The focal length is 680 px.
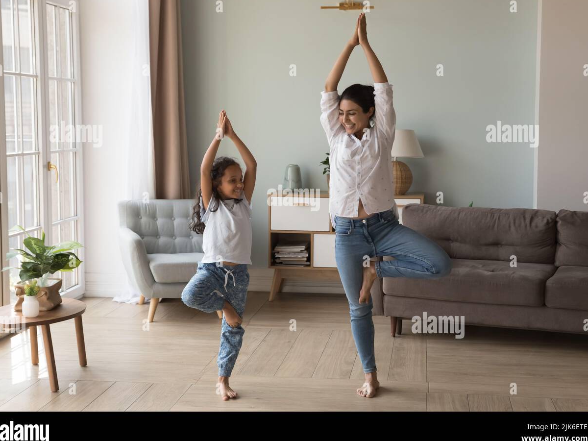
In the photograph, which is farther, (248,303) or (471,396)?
(248,303)

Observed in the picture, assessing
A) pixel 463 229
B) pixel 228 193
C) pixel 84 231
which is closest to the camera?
pixel 228 193

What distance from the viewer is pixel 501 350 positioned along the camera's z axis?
397 centimetres

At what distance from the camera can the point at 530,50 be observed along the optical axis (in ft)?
16.5

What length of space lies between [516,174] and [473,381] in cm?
221

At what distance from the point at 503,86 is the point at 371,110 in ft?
8.05

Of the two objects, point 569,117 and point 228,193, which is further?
point 569,117

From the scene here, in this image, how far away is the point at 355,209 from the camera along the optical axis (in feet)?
9.94

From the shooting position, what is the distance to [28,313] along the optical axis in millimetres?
3268

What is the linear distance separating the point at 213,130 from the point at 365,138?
266 cm

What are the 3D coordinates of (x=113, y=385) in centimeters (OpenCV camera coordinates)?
(-90, 82, 336)

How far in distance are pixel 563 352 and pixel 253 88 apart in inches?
119

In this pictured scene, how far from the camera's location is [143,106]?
501cm

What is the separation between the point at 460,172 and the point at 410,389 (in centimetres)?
235

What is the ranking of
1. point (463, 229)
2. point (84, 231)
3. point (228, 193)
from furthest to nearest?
point (84, 231)
point (463, 229)
point (228, 193)

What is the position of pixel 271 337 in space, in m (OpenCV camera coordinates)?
(-0.14, 0.73, 4.24)

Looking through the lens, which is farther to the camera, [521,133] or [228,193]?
[521,133]

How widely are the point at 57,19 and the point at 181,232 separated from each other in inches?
69.8

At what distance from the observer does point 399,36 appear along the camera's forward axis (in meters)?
5.18

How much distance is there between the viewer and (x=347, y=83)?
526 centimetres

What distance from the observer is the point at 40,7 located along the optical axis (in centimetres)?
456

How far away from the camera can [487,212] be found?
4.47 metres

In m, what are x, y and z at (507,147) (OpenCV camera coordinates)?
(1.62, -0.55, 5.14)
